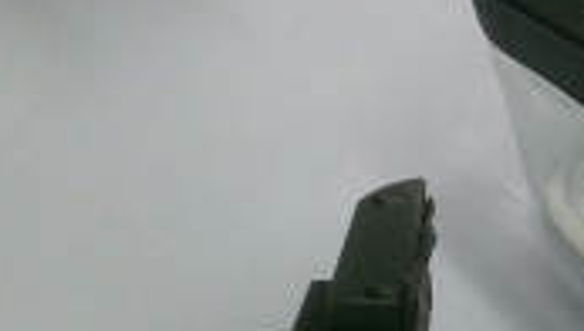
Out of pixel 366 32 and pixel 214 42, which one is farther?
pixel 214 42

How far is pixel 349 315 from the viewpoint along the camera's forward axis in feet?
0.24

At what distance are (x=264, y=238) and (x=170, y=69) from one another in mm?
84

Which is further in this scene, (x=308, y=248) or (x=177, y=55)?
(x=177, y=55)

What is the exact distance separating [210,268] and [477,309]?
0.245ft

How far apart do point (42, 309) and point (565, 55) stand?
0.17m

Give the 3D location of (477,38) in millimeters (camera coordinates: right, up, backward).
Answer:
(55, 38, -214)

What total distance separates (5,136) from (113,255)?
0.252 ft

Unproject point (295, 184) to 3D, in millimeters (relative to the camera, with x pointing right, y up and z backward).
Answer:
(2, -5, -209)

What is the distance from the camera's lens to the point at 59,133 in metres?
0.26

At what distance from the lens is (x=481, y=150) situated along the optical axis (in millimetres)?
190

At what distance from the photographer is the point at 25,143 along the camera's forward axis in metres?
0.27

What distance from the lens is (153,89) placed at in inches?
10.14

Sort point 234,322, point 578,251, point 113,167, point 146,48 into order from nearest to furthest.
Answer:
1. point 578,251
2. point 234,322
3. point 113,167
4. point 146,48

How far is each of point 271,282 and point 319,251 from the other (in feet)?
0.05

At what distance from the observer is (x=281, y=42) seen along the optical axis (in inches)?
9.74

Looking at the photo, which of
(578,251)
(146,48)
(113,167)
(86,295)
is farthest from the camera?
(146,48)

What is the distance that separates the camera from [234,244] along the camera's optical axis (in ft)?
0.67

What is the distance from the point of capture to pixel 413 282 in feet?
0.26

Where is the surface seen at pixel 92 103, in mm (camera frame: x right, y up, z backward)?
(-64, 20, -266)

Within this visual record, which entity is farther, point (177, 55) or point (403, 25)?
point (177, 55)

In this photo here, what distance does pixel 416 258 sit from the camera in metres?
0.08

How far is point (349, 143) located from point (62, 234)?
0.09 metres
